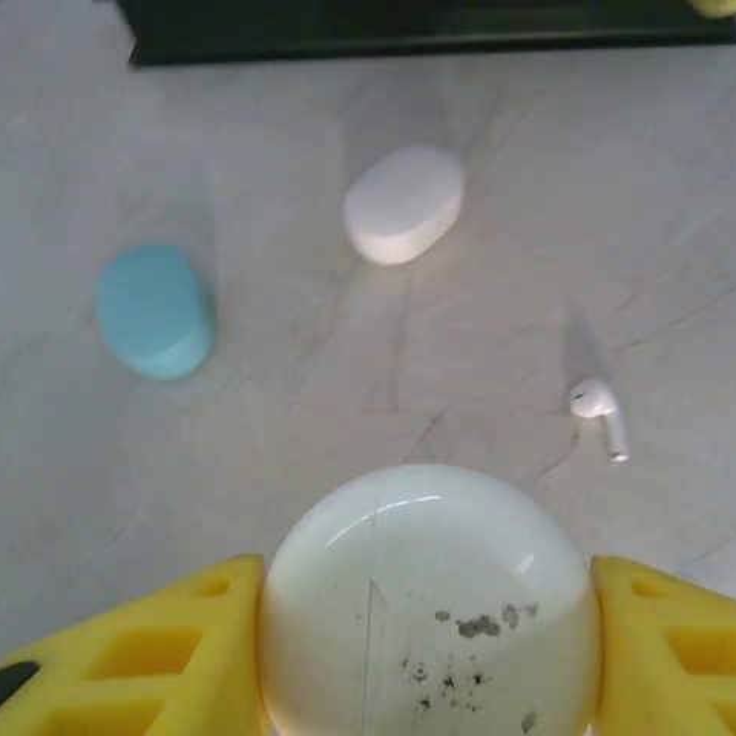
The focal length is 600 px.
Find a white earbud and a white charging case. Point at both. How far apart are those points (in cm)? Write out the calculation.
White earbud: pixel (591, 399), depth ≈ 23.1 cm
White charging case: pixel (402, 206), depth ≈ 25.8 cm
Gap in the image plane ≈ 11.0 cm
Depth gap = 25.8 - 23.1 = 2.7 cm
Straight-line distance = √(gap in the image plane² + depth gap²) = √(11.0² + 2.7²) = 11.3 cm
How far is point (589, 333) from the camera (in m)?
0.253
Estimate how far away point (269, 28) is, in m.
0.335
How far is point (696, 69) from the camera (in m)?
0.328
